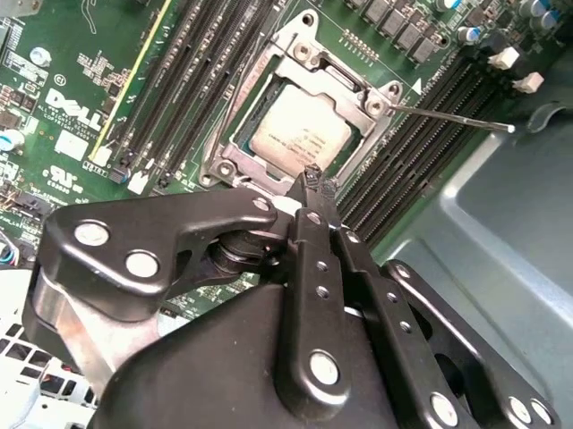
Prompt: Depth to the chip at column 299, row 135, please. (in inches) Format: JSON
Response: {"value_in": 7.1}

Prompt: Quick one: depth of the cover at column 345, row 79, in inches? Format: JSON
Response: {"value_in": 6.8}

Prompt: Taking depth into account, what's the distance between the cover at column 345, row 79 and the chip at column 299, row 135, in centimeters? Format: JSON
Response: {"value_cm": 3.5}

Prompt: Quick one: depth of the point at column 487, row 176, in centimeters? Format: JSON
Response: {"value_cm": 19.4}

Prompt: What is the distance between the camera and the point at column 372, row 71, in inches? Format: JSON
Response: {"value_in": 7.0}

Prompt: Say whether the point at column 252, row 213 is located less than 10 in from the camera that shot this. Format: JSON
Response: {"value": true}

